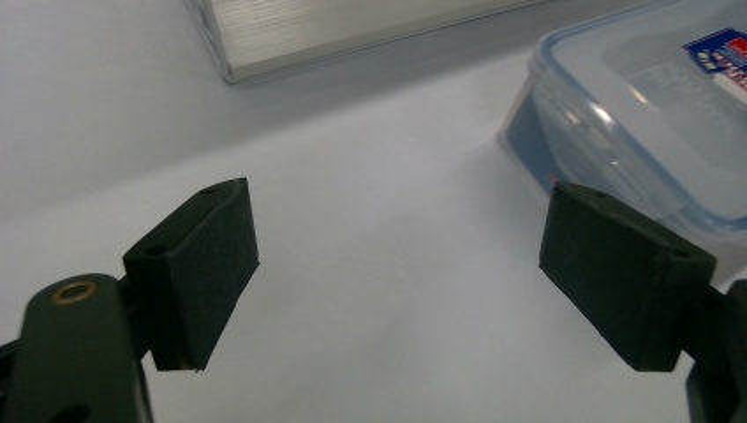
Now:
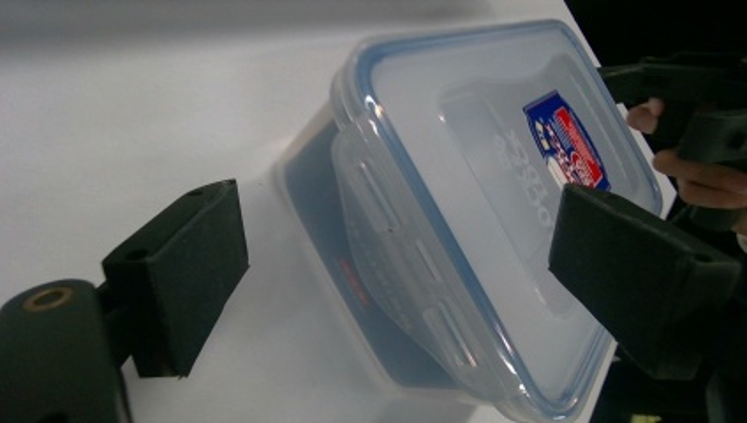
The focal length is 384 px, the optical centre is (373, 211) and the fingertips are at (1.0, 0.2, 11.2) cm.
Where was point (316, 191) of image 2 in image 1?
[528, 133]
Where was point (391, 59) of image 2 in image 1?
[565, 39]
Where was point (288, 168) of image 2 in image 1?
[506, 129]
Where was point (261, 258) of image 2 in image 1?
[484, 190]
